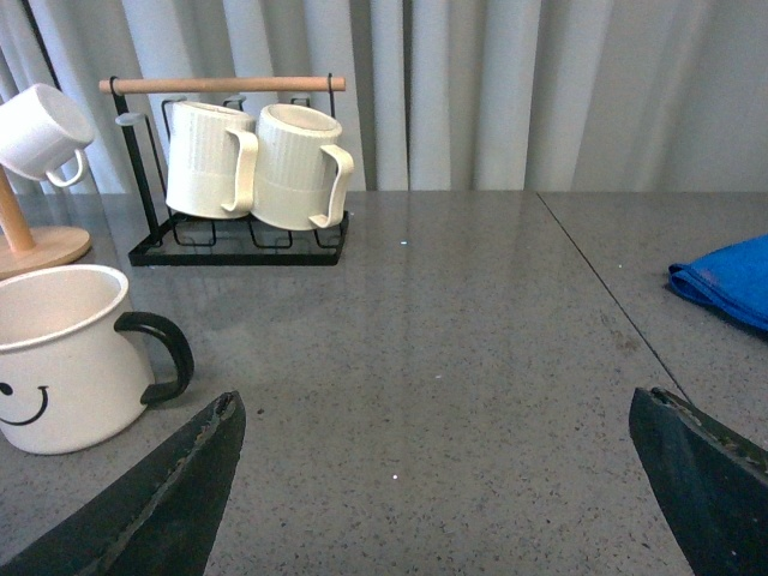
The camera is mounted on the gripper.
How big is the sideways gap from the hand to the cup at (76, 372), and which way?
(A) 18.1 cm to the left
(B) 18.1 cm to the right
A
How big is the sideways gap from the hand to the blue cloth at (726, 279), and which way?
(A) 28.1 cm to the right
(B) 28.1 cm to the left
A
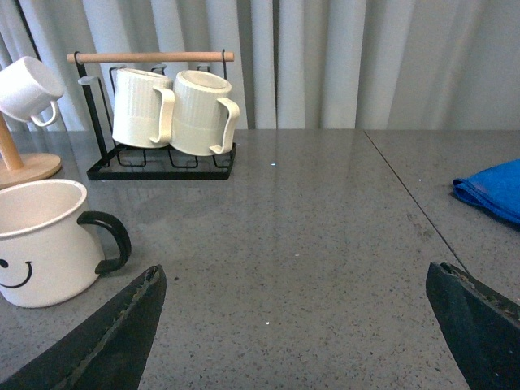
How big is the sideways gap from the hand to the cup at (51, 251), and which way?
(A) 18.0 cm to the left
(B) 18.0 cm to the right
A
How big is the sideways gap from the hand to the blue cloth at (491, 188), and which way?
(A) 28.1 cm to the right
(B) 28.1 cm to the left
A
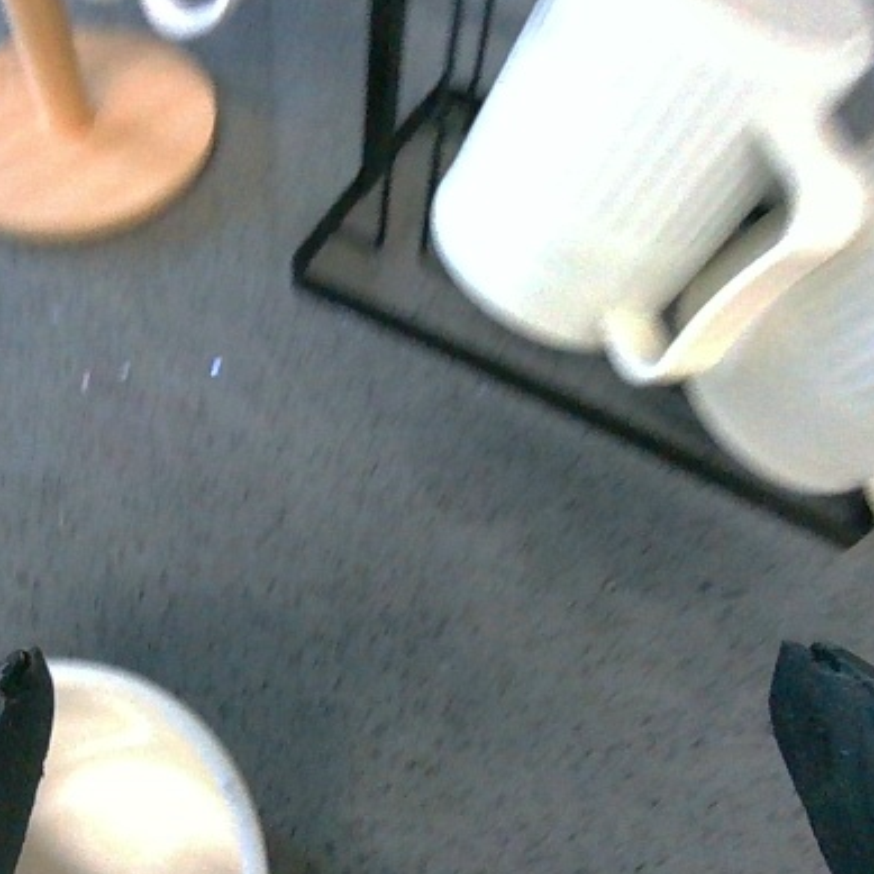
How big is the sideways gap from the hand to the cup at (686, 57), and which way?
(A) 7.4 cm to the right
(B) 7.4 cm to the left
A
